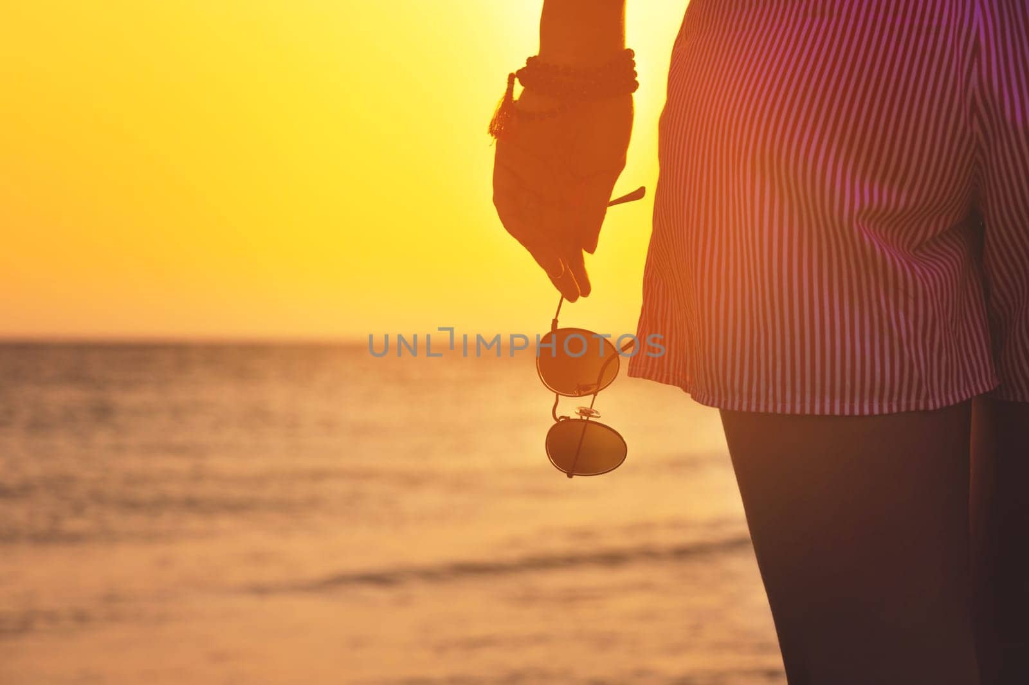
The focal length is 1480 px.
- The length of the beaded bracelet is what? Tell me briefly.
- 76 mm.
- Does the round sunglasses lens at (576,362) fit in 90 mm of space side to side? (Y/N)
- Y
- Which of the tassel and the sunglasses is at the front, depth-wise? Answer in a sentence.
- The tassel is closest.
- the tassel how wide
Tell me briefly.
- 10 mm or so.
